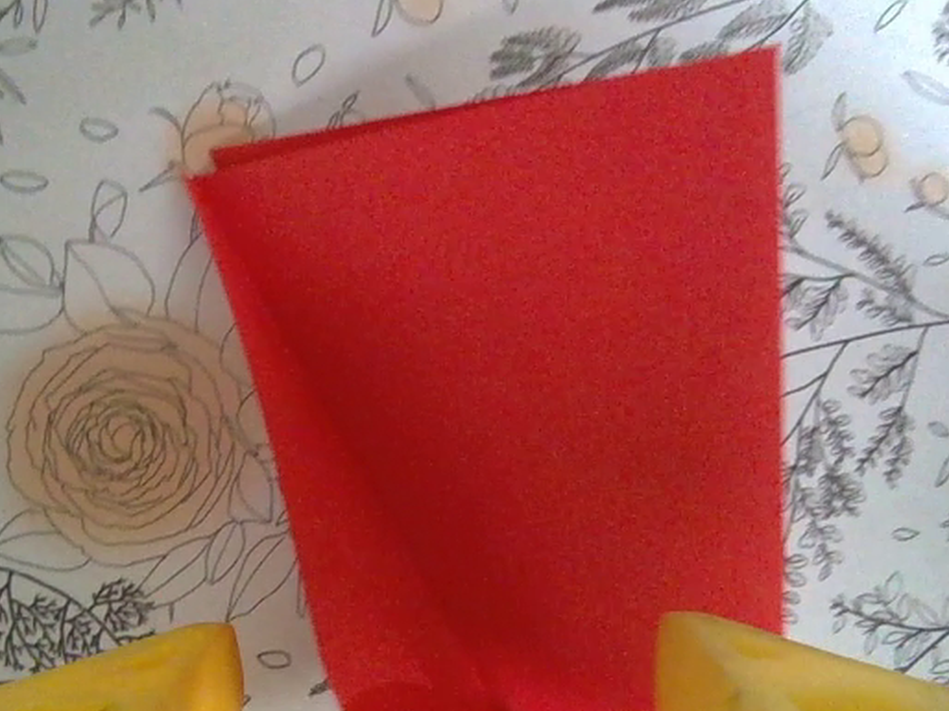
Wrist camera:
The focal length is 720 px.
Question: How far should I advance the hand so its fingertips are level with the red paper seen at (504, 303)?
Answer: 5.4 cm

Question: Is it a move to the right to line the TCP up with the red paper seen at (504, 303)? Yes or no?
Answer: yes

